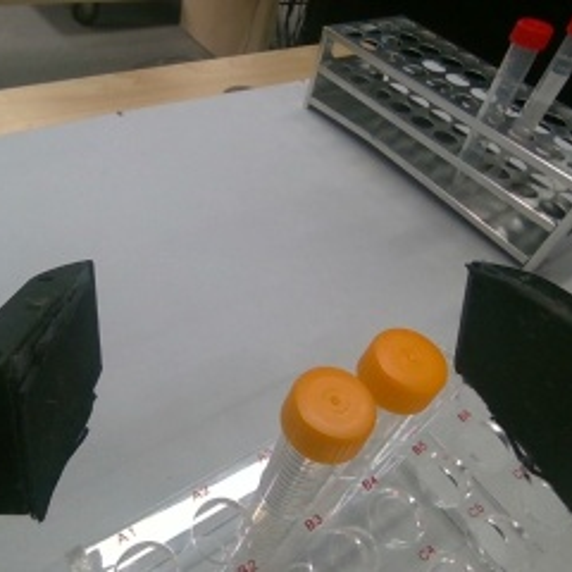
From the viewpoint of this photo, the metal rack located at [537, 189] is 34 centimetres away.
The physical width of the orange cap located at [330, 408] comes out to 2 centimetres.
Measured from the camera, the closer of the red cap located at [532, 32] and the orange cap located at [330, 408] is the orange cap.
